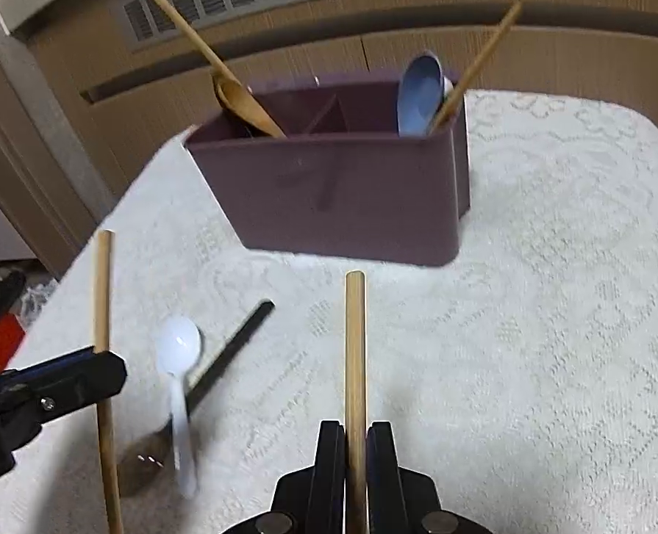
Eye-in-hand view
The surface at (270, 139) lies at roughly 26.8 cm from the camera.
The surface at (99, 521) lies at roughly 22.6 cm from the camera.
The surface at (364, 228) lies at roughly 29.8 cm from the camera.
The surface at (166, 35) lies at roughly 49.0 cm from the camera.
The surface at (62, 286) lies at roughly 42.1 cm from the camera.
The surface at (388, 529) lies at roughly 7.3 cm from the camera.
